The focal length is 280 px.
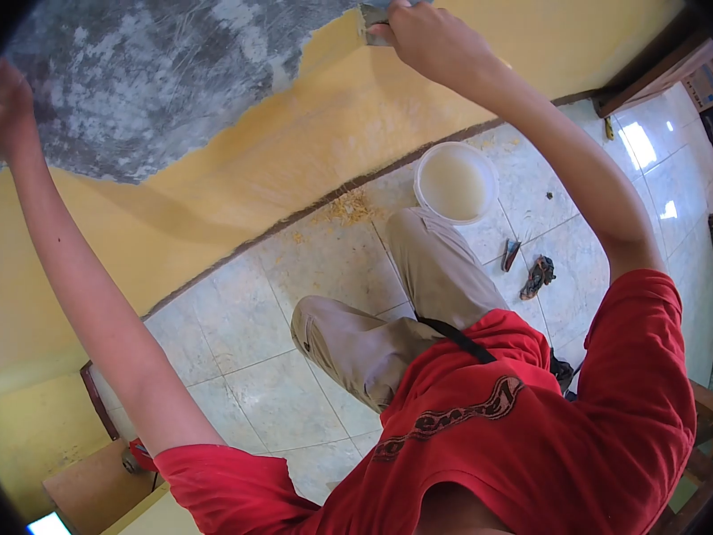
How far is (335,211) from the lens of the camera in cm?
85.6

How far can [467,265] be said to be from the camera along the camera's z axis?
1.682 feet

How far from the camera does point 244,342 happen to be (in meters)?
0.96

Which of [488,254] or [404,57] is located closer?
[404,57]

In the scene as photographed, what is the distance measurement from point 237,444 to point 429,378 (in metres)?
1.06

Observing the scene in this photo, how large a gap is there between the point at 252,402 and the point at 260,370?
0.18 meters

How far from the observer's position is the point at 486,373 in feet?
0.95

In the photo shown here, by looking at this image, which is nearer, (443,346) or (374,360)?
(443,346)

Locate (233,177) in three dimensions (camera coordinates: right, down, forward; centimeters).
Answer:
(-21.6, -15.8, 42.8)

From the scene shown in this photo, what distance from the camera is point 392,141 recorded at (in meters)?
0.60

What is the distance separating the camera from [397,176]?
0.83 metres

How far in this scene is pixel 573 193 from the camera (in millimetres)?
206

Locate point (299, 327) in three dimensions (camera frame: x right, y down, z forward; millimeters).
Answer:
(-142, 147, 658)

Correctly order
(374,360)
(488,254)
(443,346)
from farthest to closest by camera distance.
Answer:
(488,254)
(374,360)
(443,346)

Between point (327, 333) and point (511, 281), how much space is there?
1.932ft

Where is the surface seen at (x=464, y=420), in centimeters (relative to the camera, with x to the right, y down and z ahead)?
(10.8, 15.4, 22.9)

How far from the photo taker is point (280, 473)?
235 millimetres

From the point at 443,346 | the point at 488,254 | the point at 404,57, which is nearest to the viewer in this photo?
the point at 404,57

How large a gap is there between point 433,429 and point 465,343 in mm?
249

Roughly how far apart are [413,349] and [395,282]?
312 mm

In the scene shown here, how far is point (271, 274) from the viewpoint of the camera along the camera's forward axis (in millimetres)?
913

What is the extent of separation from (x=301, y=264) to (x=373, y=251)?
238 millimetres
